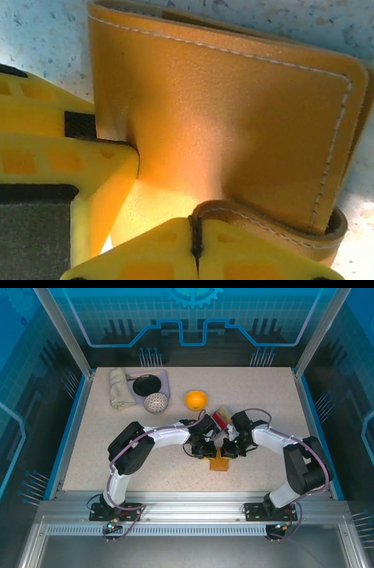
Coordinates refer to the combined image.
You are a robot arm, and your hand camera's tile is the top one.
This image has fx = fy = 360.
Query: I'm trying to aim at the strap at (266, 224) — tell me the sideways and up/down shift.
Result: 1.7 centimetres to the right, then 0.4 centimetres up
